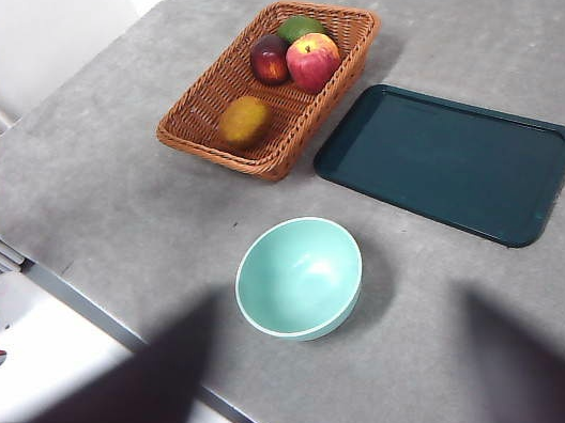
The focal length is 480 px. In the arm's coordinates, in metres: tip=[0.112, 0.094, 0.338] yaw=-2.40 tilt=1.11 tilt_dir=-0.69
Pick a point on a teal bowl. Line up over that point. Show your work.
Teal bowl: at (300, 279)
Where the gripper would land: below the picture
Offset right in the picture ≈ -0.122 m
Offset up in the picture ≈ 0.184 m
Picture right, in the arm's axes = (cos(yaw), sin(yaw)) = (cos(-2.40), sin(-2.40)) = (-0.737, -0.675)
Picture up, in the arm's axes = (-sin(yaw), cos(yaw)) = (0.675, -0.737)
Move = offset right × picture right + offset up × picture up = -0.122 × (-0.737, -0.675) + 0.184 × (0.675, -0.737) = (0.214, -0.053) m
Goal = tip + move = (0.112, 0.094) + (0.214, -0.053) = (0.326, 0.041) m
Distance to move = √(0.214² + (-0.053)²) = 0.220 m
Lined up before the move (within 0.02 m)? 0.220 ≥ 0.02, so no
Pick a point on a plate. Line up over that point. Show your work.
Plate: at (448, 161)
Where the gripper would land: below the picture
Offset right in the picture ≈ 0.043 m
Offset up in the picture ≈ 0.316 m
Picture right, in the arm's axes = (cos(yaw), sin(yaw)) = (cos(-2.40), sin(-2.40)) = (-0.737, -0.675)
Picture up, in the arm's axes = (-sin(yaw), cos(yaw)) = (0.675, -0.737)
Move = offset right × picture right + offset up × picture up = 0.043 × (-0.737, -0.675) + 0.316 × (0.675, -0.737) = (0.182, -0.262) m
Goal = tip + move = (0.112, 0.094) + (0.182, -0.262) = (0.294, -0.168) m
Distance to move = √(0.182² + (-0.262)²) = 0.319 m
Lined up before the move (within 0.02 m)? 0.319 ≥ 0.02, so no
